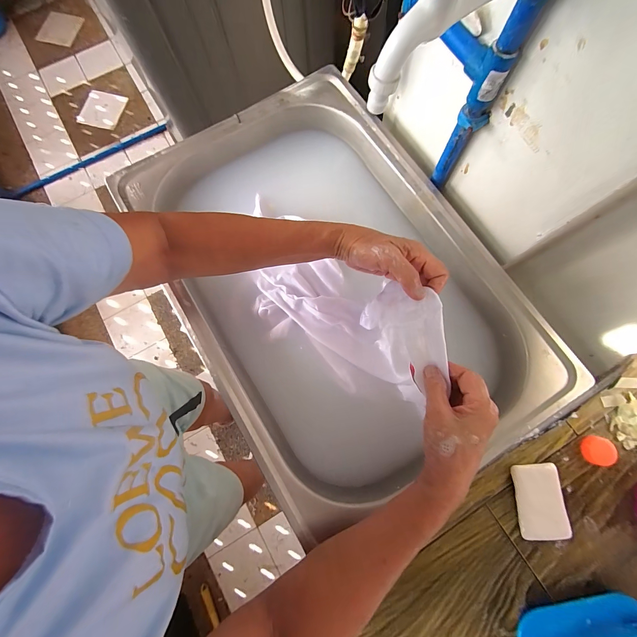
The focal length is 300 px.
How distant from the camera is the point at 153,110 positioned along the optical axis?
141.9 cm

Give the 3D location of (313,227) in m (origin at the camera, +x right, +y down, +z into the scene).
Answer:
(-0.005, -0.102, 0.334)

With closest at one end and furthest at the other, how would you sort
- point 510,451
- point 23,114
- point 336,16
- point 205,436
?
point 510,451 < point 336,16 < point 205,436 < point 23,114

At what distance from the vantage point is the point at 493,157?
0.36 meters

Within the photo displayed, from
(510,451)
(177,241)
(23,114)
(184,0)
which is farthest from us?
(23,114)

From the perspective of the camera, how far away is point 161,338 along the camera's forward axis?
1.22 meters

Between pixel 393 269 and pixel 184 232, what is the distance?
22.4cm

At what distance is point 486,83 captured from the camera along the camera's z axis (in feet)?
0.97

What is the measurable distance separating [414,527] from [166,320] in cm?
121.7

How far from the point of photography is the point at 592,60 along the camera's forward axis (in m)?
0.24

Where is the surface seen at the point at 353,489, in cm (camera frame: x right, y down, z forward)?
(4.5, 22.0, 38.3)

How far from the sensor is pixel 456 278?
44.3cm

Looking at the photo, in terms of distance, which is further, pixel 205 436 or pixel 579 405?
pixel 205 436

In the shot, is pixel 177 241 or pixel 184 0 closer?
pixel 177 241

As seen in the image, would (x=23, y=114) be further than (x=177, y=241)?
Yes

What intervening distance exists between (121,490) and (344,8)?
31.44 inches

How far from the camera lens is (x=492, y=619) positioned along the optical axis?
1.039ft

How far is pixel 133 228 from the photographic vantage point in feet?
0.95

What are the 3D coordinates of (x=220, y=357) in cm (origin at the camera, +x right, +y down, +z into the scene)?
(-12.8, 5.0, 38.8)

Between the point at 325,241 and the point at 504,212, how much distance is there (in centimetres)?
24.8

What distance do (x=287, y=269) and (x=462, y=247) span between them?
25.4 cm

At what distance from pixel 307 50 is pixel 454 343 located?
0.95 meters

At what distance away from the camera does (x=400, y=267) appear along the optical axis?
30.1cm
